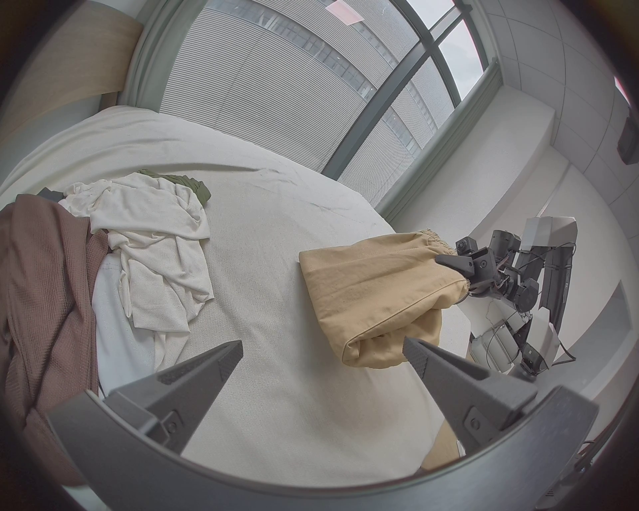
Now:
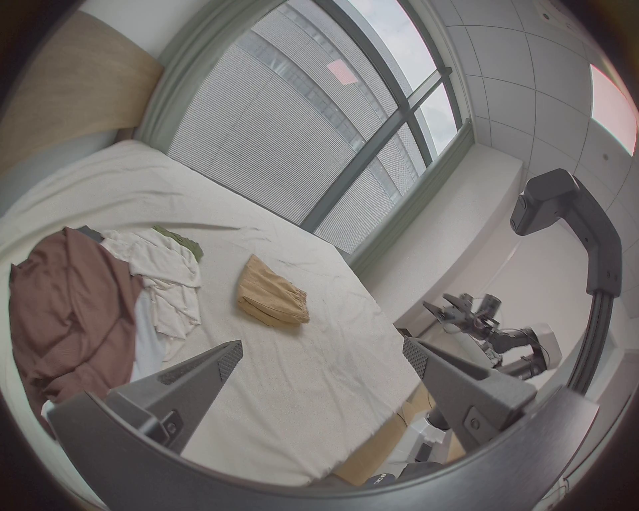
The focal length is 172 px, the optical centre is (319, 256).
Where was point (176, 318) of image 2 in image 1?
[166, 296]
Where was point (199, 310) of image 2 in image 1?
[210, 275]
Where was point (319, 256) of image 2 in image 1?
[350, 202]
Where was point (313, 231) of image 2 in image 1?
[335, 179]
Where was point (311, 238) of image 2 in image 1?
[337, 184]
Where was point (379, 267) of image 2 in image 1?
[409, 216]
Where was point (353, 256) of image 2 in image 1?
[381, 205]
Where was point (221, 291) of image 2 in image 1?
[243, 243]
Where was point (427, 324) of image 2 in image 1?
hidden
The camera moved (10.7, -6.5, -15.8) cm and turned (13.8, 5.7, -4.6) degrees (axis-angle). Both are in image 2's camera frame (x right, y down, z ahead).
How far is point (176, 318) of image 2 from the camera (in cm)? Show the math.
Match in image 1: (166, 296)
Lens distortion: too large to triangulate
Estimated depth ~ 27.4 cm
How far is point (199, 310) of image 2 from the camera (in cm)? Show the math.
Match in image 1: (210, 275)
Lens distortion: too large to triangulate
Estimated depth ~ 35.2 cm
